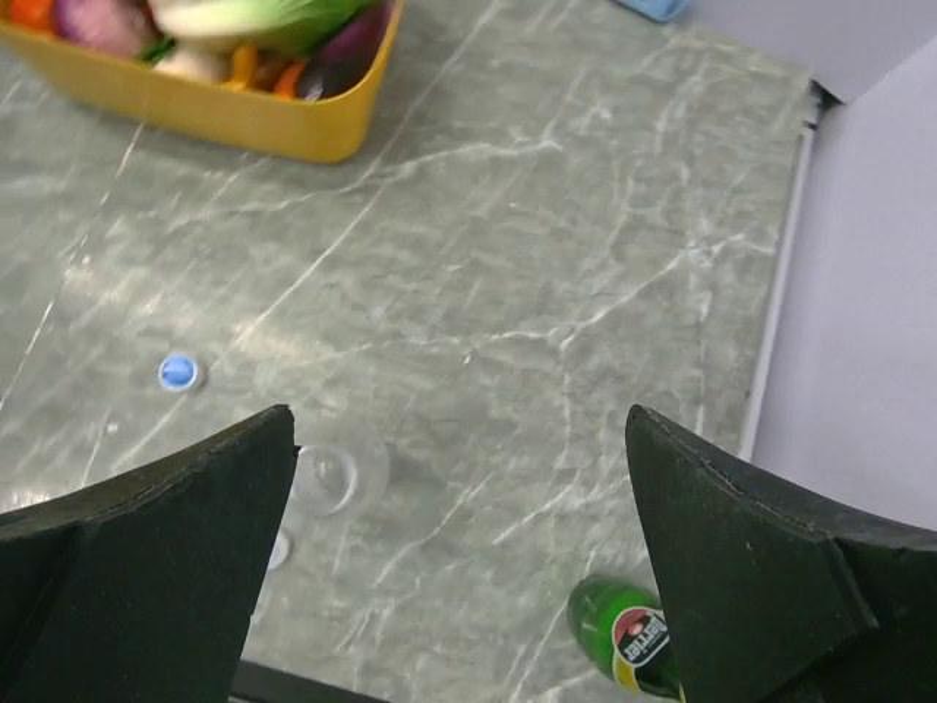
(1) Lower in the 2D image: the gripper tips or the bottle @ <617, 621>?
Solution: the bottle @ <617, 621>
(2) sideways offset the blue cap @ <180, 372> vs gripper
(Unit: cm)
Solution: left 23.8 cm
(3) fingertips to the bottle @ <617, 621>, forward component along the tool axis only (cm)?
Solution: 2.5 cm
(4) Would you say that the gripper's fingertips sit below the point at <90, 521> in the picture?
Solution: no
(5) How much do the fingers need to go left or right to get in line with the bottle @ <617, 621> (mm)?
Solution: right 98 mm
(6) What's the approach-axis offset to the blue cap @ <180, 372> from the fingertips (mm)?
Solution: 198 mm
